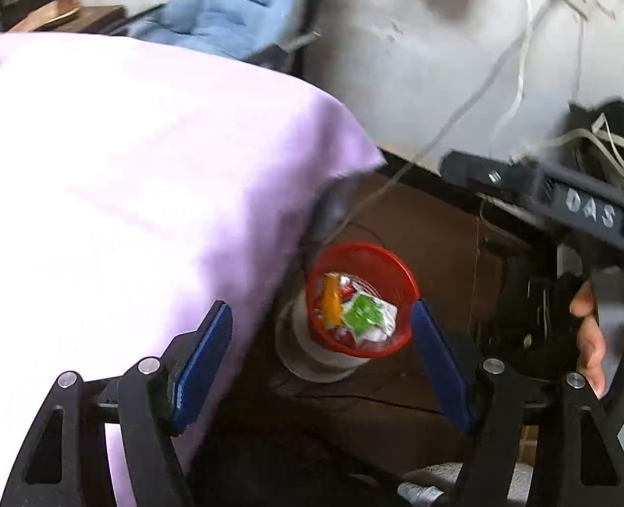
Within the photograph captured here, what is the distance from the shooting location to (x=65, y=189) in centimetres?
14.4

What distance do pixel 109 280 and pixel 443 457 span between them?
3.451ft

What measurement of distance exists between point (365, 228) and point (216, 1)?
35.15 inches

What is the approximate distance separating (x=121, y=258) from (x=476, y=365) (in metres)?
0.156

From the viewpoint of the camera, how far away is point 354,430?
31.00 inches

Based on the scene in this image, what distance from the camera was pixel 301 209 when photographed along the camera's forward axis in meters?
0.199

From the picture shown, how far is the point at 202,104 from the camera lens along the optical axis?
0.609ft

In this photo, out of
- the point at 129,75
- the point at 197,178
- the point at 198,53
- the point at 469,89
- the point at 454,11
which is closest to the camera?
the point at 197,178

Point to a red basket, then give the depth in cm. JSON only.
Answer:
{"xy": [364, 300], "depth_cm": 57.4}

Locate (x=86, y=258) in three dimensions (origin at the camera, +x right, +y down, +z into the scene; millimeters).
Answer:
(-118, 6, 129)

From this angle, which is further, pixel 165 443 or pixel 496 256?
pixel 496 256

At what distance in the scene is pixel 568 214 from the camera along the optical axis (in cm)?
8.1

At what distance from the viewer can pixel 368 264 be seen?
0.599 m

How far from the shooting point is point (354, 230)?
42.52 inches

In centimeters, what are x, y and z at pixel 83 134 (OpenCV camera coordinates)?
(-16.8, -8.1, 16.4)

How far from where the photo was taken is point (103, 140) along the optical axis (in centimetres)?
16.4

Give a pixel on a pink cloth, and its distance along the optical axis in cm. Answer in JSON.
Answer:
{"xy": [98, 206], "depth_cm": 14.3}

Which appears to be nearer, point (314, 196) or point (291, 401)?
point (314, 196)

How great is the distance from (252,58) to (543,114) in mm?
902
